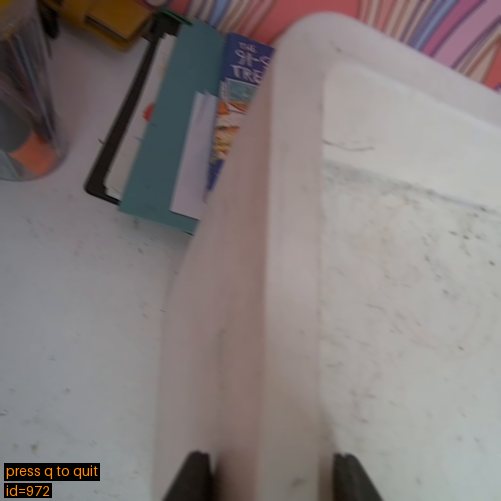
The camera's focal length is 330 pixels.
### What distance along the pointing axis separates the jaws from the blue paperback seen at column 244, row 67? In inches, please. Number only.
14.6

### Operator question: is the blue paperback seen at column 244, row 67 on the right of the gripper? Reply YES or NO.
NO

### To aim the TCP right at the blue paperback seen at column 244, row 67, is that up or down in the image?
up

